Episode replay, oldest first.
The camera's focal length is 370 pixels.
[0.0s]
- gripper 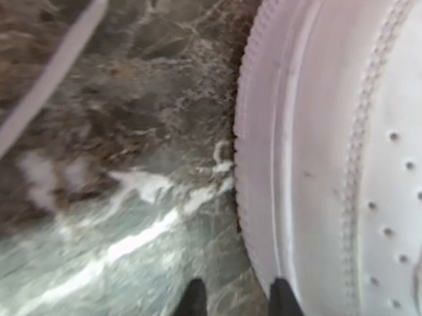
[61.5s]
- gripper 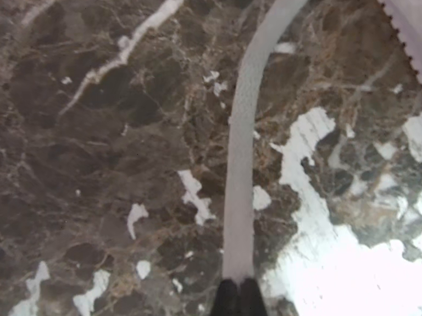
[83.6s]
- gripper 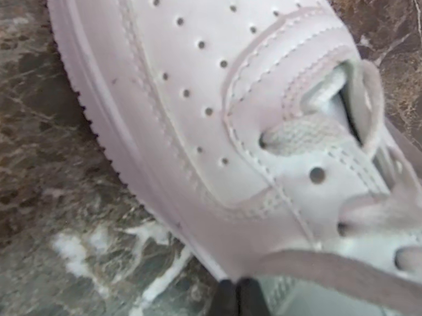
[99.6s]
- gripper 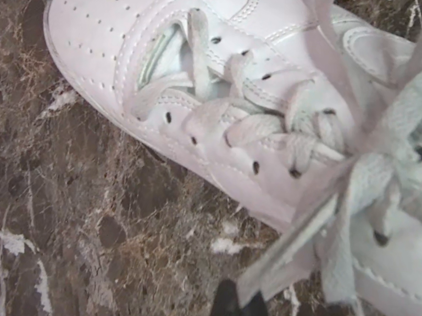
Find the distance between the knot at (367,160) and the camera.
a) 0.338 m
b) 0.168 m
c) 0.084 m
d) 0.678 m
c)
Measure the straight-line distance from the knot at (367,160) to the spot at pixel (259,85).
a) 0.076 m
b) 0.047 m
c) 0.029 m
b)
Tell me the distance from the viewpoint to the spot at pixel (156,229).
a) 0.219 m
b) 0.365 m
a)
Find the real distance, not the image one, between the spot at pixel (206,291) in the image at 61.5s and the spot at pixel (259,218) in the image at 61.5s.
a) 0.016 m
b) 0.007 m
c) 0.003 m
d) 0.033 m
d)
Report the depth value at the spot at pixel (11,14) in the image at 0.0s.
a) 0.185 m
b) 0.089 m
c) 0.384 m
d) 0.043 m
b)
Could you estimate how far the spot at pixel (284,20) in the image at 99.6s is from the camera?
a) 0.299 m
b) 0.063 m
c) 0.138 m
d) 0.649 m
c)
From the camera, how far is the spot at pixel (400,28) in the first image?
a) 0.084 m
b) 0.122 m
a)
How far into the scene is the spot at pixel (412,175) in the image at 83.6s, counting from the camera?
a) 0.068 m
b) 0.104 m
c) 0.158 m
b)
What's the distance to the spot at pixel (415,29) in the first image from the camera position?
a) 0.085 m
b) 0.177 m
a)
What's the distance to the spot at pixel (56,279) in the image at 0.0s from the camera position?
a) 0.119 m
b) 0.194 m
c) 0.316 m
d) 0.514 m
a)
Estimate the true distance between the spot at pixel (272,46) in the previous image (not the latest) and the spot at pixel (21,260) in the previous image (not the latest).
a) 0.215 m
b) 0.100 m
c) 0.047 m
b)
